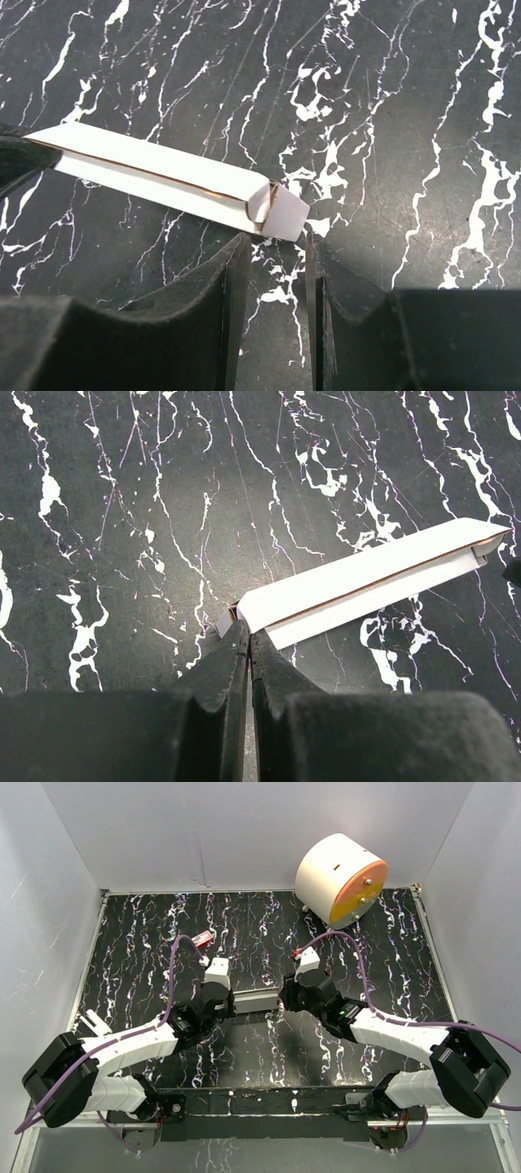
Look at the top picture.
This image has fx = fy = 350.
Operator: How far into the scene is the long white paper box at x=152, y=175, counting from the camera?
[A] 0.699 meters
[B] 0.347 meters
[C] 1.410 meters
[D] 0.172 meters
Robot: [D] 0.172 meters
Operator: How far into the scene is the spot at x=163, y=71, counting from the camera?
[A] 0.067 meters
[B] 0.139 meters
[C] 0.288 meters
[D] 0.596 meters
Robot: [C] 0.288 meters
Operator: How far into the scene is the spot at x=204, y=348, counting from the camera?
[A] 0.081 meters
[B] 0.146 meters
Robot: [A] 0.081 meters
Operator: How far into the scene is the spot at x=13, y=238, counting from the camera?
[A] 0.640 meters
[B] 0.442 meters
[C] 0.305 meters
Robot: [C] 0.305 meters
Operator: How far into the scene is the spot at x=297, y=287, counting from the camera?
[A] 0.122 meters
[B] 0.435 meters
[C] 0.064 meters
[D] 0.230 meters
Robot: [D] 0.230 meters
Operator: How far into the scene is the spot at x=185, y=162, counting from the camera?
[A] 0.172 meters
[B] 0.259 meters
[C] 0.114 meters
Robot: [A] 0.172 meters
